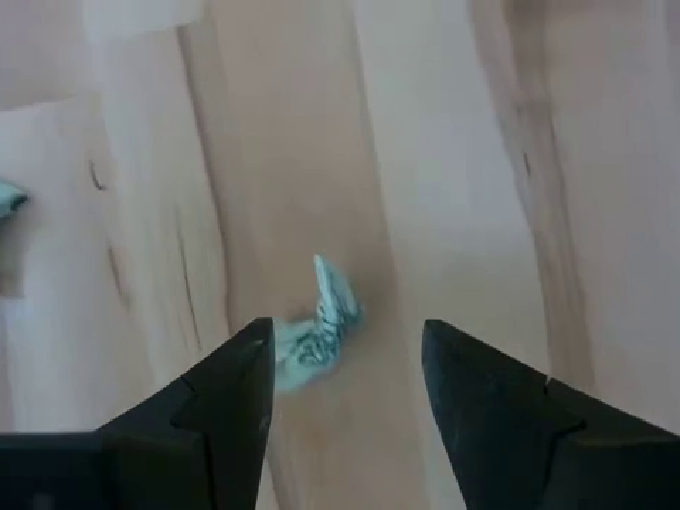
### So how far away from us is the lone crumpled packet at (326,315) in this picture?
[A] 13.6 centimeters
[B] 19.1 centimeters
A

### How much distance separates the camera from the spot at (336,244)?
[A] 14.8 centimeters
[B] 8.2 centimeters
A

### depth from camera for the spot at (530,282)
[A] 14.6 centimeters
[B] 8.3 centimeters
A

### Depth of the spot at (327,391) from the viewer?
[A] 7.3 centimeters
[B] 3.5 centimeters
[C] 15.2 centimeters
C

### distance from camera to the spot at (252,221)?
[A] 14.9 centimeters
[B] 1.9 centimeters
[C] 3.7 centimeters
[D] 7.5 centimeters
A

### Along the viewing direction, how far away is the spot at (512,276)?
[A] 8.2 centimeters
[B] 26.2 centimeters
[C] 14.7 centimeters
[D] 4.6 centimeters
C

